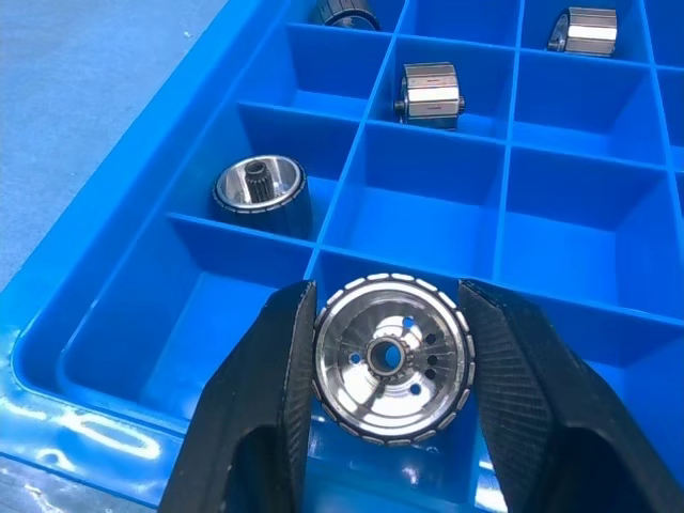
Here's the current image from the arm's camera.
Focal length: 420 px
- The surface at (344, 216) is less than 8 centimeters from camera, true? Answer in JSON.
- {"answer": false}
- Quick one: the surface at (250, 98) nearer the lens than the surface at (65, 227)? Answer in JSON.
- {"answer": false}
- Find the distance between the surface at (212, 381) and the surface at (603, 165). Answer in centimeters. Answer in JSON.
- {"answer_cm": 14.1}
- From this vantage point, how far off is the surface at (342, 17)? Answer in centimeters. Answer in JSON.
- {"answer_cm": 20.4}
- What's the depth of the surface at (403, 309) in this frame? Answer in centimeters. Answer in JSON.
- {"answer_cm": 10.2}
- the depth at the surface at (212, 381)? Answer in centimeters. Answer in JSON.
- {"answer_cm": 6.8}
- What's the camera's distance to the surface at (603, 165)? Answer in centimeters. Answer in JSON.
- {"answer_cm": 14.1}
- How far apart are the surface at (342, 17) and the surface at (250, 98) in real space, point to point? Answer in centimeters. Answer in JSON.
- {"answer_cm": 7.0}
